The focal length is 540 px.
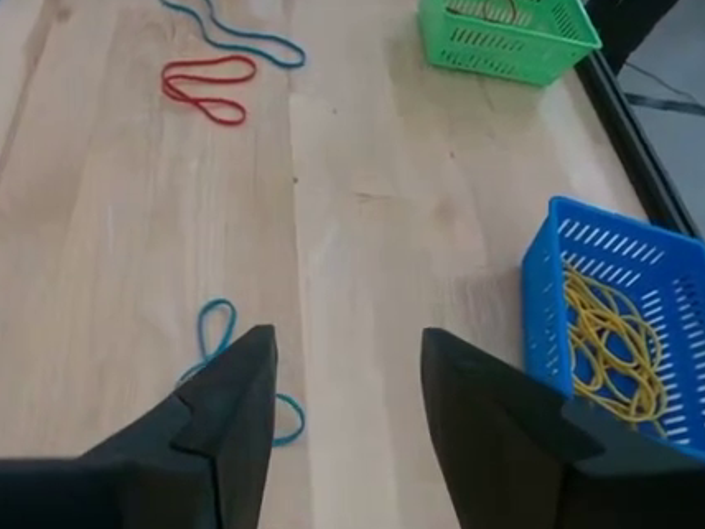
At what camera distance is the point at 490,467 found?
79mm

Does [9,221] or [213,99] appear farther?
[213,99]

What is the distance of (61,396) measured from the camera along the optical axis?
10.07 inches

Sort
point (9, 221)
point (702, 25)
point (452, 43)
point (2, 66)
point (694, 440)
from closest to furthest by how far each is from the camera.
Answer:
1. point (9, 221)
2. point (694, 440)
3. point (2, 66)
4. point (452, 43)
5. point (702, 25)

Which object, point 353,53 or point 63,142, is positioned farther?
point 353,53

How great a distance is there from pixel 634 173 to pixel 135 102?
0.417m

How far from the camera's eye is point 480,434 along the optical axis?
0.267 feet

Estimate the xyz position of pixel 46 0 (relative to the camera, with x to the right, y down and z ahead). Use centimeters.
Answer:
(-24.5, -21.1, 40.0)

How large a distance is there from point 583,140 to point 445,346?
46.5 centimetres

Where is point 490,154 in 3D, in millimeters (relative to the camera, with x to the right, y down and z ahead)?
(112, -91, 453)

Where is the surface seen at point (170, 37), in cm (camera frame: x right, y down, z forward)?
(-14.8, -18.5, 41.8)

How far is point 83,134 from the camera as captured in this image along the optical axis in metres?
0.343

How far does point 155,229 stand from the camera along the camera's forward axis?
32.1 cm

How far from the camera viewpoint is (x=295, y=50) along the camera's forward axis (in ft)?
1.490

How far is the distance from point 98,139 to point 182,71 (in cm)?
9.5

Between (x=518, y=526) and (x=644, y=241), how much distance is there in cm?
35.3

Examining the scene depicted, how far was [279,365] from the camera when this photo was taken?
0.300 metres

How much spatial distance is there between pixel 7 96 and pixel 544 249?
0.371 m

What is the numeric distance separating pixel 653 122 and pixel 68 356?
2392 mm

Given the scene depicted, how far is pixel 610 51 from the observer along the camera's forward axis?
190.9cm

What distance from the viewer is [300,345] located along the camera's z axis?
31.1 cm

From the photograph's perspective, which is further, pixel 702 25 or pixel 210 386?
pixel 702 25

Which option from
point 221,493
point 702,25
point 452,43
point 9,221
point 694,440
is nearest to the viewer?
point 221,493
